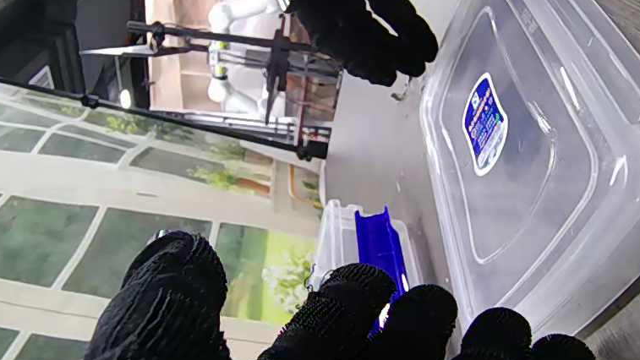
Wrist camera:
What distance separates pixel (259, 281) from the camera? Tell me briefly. About 79.8 cm.
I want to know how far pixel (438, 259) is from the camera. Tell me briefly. Approximately 29.4 cm.
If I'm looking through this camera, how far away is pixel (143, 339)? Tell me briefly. 7.4 cm or so.
